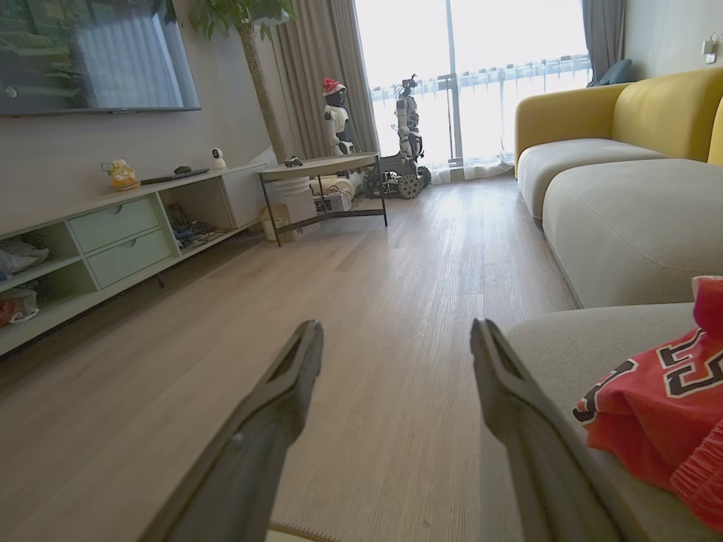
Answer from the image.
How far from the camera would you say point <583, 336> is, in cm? 41.9 cm from the camera.
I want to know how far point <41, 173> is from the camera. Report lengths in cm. About 171.4 cm.
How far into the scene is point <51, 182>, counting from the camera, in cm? 174.9 cm.
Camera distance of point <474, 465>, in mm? Looks like 683 mm.
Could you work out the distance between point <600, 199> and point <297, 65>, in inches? Roughly 132.1 in.
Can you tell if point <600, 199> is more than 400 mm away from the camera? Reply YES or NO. YES
